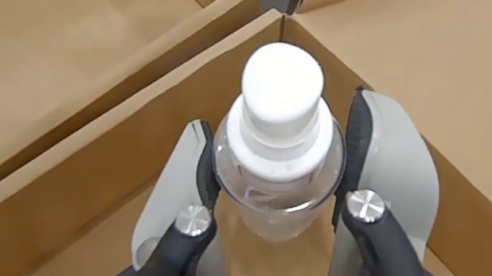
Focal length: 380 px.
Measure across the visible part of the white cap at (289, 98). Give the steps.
Actual span ≈ 3.2 cm
Opposite edges: (263, 178), (306, 51)
Span in pixels = √((306 - 263)² + (178 - 51)²) = 134 px
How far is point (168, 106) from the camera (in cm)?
18.1
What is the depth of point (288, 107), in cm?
7.9
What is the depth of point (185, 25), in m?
0.184
